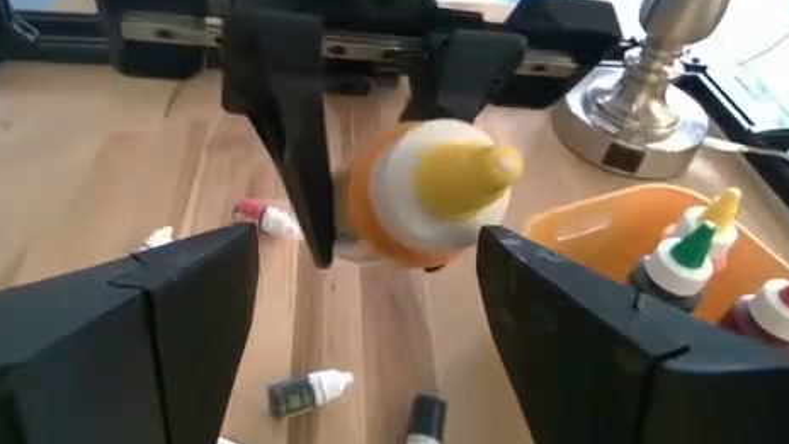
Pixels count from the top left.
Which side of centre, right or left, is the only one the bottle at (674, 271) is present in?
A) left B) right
B
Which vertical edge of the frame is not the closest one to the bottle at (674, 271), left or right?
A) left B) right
A
